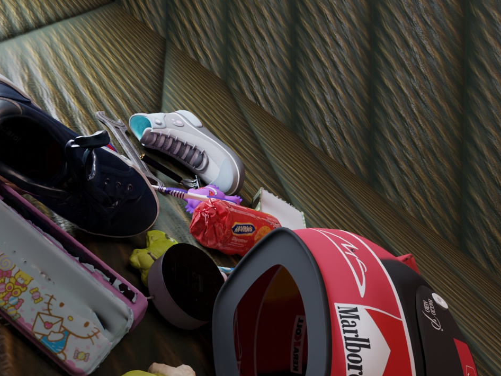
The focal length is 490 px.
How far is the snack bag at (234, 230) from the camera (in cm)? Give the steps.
Opposite edges: (200, 202), (280, 226)
Physical span across the line of sight ≈ 13.3 cm
Span in the image = sqrt((280 - 200)^2 + (226 - 202)^2) = 84 px
Distance = focal length * physical span / span in the image = 490 * 13.3 / 84 = 77.6 cm
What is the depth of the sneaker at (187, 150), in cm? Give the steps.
Opposite edges: (131, 116), (243, 182)
Physical span across the line of sight ≈ 26.5 cm
Span in the image = sqrt((243 - 131)^2 + (182 - 116)^2) = 130 px
Distance = focal length * physical span / span in the image = 490 * 26.5 / 130 = 99.9 cm
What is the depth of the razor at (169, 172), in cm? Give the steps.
Opposite edges: (140, 158), (200, 184)
Physical span across the line of sight ≈ 12.4 cm
Span in the image = sqrt((200 - 140)^2 + (184 - 158)^2) = 65 px
Distance = focal length * physical span / span in the image = 490 * 12.4 / 65 = 93.5 cm
